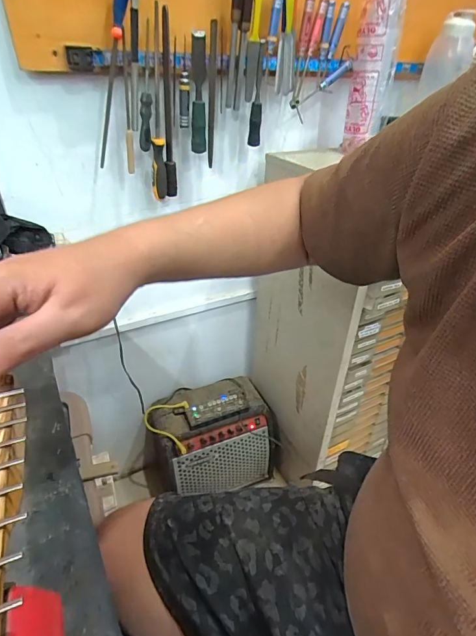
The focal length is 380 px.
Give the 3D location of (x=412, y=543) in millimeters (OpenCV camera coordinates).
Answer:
(133, 172, 292)

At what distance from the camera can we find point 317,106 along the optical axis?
83.9cm

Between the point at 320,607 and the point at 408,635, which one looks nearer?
the point at 408,635

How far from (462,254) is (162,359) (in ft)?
2.85

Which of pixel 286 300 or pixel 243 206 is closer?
pixel 243 206

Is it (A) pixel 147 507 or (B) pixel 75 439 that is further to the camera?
(B) pixel 75 439

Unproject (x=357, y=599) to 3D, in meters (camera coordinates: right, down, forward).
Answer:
(0.102, 0.239, 0.326)

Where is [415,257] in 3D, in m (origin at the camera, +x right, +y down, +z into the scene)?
(0.130, -0.044, 0.278)

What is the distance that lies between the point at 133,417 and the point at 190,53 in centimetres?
82.9

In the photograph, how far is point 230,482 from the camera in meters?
1.06

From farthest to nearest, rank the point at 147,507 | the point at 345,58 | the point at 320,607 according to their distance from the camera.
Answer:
the point at 345,58 > the point at 147,507 > the point at 320,607

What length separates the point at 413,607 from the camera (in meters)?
0.27

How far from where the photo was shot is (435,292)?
266 mm

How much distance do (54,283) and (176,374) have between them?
2.798 ft

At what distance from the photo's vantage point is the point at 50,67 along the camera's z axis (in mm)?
630

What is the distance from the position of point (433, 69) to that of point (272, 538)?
40.48 inches

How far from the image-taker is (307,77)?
2.482ft

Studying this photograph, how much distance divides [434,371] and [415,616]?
0.562ft

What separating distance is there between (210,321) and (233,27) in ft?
2.07

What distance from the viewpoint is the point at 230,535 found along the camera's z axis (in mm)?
440

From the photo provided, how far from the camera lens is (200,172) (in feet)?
2.56

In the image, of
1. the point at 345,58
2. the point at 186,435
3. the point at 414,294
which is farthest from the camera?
the point at 186,435

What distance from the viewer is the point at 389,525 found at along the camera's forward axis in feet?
1.05
